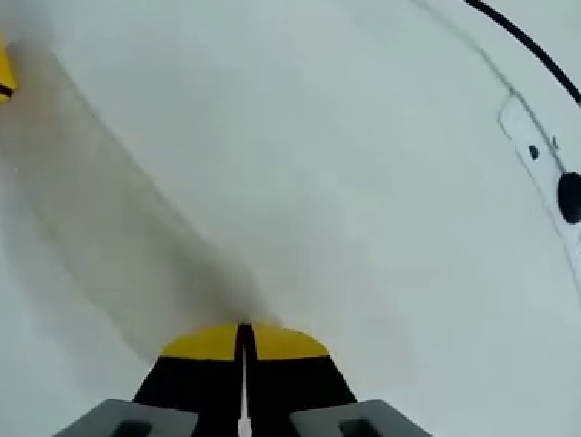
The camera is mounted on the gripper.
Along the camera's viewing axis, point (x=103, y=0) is 16.0 centimeters out.
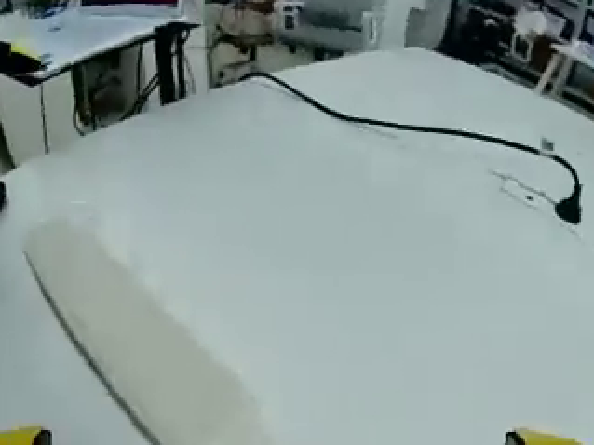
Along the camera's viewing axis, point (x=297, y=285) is 28.5 centimeters out.
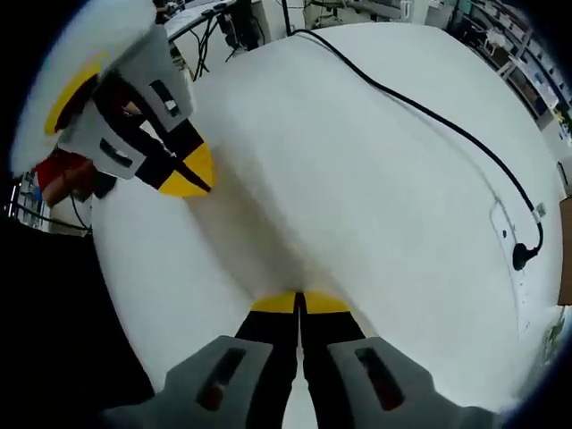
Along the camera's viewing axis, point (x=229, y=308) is 14.7 centimeters out.
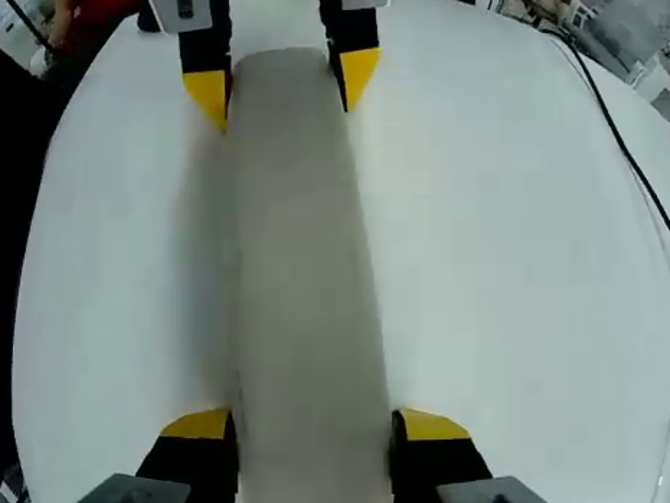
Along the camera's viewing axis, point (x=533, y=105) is 19.7 centimeters out.
